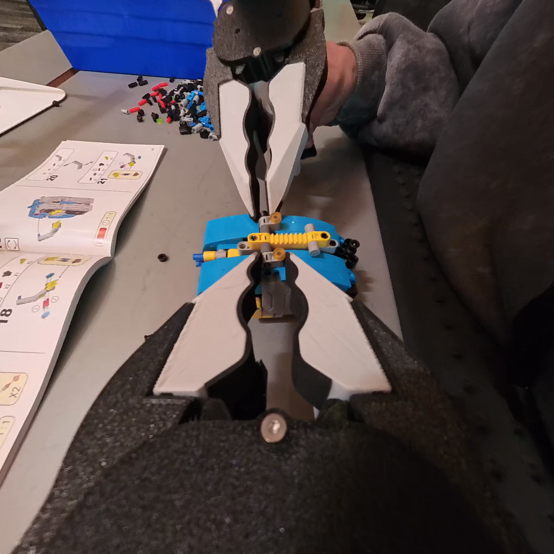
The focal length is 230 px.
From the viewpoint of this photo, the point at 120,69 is 41.9cm away.
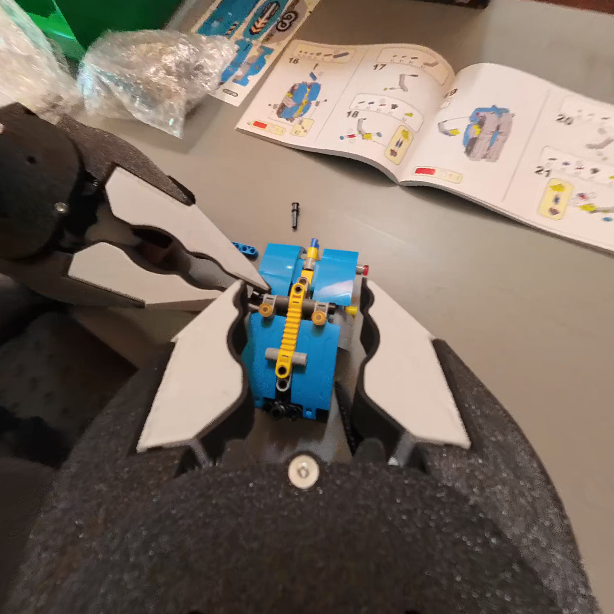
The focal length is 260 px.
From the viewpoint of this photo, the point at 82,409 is 20.3cm away.
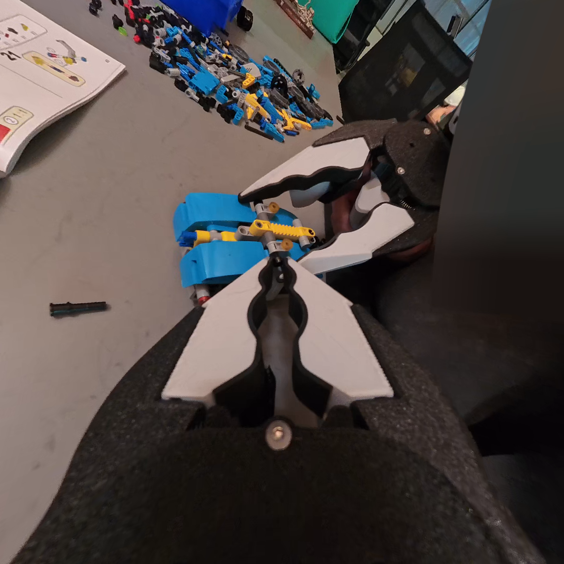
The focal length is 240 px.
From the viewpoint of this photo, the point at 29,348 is 11.8cm away.
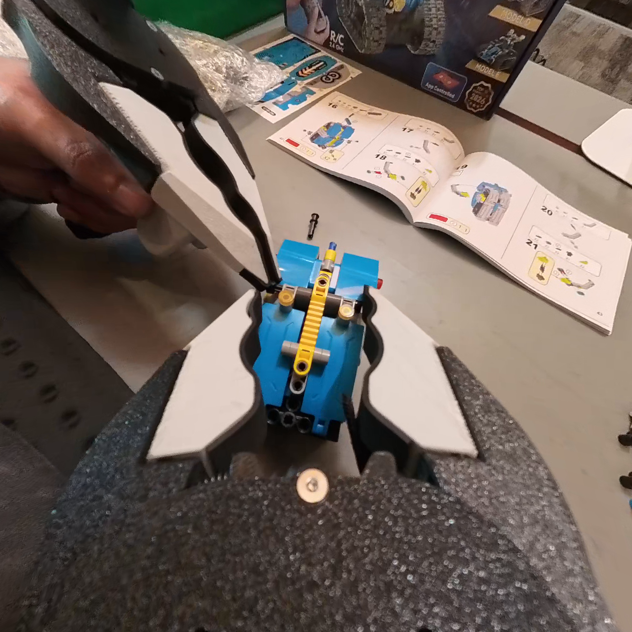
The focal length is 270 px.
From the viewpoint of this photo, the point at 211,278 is 21.4cm away.
